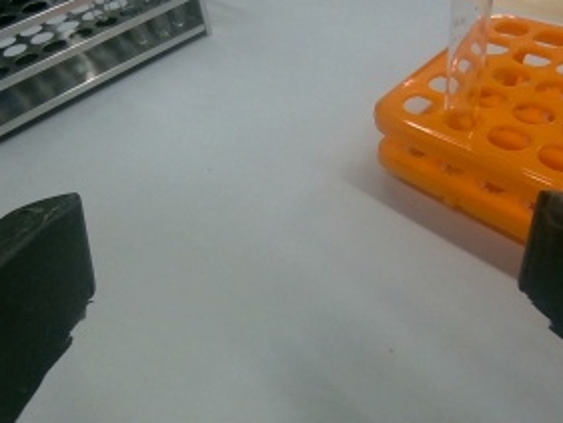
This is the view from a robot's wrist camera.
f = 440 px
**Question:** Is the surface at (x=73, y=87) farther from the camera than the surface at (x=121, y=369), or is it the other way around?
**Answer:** the surface at (x=73, y=87)

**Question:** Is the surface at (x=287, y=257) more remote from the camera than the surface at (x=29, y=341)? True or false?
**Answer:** true

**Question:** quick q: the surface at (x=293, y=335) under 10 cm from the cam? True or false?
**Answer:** false

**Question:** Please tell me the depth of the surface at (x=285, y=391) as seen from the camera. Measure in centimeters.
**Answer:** approx. 18.0 cm

